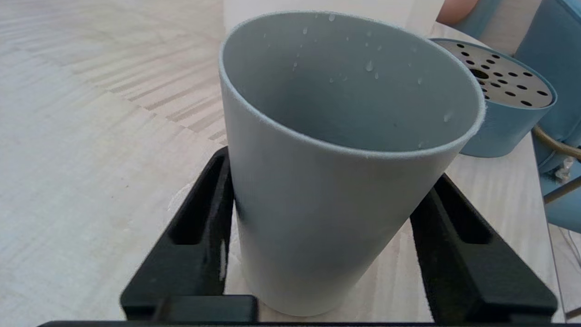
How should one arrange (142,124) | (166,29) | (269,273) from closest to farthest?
1. (269,273)
2. (142,124)
3. (166,29)

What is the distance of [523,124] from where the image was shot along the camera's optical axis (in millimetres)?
238

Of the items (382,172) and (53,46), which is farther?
(53,46)

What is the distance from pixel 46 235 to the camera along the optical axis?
0.162m

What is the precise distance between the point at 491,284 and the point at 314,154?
5.3 centimetres

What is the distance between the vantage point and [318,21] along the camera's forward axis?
11.0 centimetres

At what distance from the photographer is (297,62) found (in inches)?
4.66

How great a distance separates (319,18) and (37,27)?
0.395 meters

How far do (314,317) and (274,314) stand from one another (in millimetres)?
20

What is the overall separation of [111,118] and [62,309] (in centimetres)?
15.6

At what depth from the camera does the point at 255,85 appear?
112mm

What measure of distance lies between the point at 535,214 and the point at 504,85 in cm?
10.8

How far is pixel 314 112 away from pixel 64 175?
17.0 cm

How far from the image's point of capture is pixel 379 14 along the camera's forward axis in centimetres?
23.4

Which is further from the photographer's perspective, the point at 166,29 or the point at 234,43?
the point at 166,29

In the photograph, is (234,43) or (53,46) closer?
(234,43)

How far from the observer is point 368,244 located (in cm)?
9.3

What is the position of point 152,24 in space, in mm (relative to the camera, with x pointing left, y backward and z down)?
(177, -387, -179)

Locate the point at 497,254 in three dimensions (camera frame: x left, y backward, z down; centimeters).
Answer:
(-5.3, -7.7, 2.4)

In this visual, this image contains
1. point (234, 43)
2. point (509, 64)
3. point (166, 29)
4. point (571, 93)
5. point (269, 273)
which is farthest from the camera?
point (571, 93)

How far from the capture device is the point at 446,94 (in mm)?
97

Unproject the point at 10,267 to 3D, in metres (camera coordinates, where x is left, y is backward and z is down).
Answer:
(0.137, -0.146, 0.051)

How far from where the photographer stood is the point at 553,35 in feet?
2.391
